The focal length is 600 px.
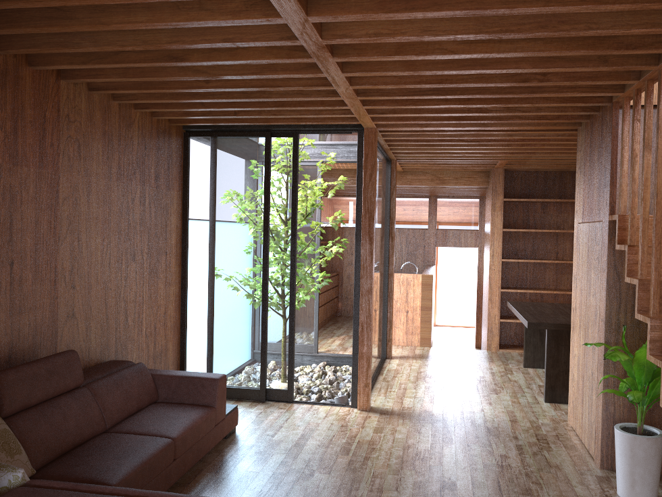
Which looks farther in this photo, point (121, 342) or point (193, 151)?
point (193, 151)

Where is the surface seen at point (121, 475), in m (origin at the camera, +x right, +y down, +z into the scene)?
(-0.97, 1.05, 2.78)

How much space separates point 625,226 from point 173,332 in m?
3.52

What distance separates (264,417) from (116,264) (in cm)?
162

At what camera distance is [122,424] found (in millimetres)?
3472

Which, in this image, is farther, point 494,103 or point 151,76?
point 494,103

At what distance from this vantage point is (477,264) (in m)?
9.97

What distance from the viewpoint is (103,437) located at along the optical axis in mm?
3238

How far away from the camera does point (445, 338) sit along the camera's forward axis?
10885 millimetres

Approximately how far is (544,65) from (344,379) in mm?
4270

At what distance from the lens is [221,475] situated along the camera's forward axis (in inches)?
139

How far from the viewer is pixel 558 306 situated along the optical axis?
6.32 meters

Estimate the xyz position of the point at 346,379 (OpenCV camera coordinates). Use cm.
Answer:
(16, 141, 648)

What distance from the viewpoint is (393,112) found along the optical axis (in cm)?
426

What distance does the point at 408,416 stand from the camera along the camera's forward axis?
4.76 metres

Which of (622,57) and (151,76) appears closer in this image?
(622,57)

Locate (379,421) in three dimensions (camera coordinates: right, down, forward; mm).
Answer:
(372, 1332, 4609)

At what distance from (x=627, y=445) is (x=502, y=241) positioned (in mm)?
4760

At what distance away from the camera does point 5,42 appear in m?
2.93

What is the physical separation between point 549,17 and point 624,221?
1540 millimetres

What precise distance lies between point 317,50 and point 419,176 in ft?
17.8

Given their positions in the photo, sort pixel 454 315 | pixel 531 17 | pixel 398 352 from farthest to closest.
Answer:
pixel 454 315 > pixel 398 352 > pixel 531 17

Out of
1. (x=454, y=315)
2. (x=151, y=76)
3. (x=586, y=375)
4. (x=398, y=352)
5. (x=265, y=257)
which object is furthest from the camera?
(x=454, y=315)
